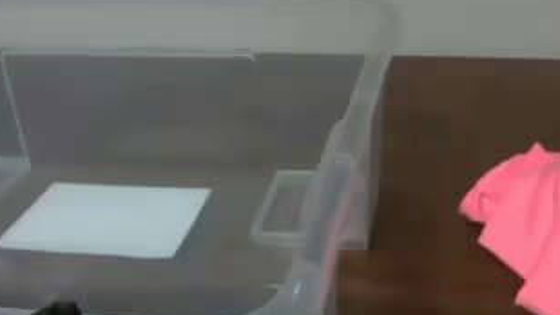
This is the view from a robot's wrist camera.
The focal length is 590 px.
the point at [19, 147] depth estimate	492 mm.
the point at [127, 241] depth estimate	392 mm.
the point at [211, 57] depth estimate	399 mm.
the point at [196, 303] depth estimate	340 mm.
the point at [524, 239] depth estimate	312 mm.
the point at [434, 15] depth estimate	574 mm.
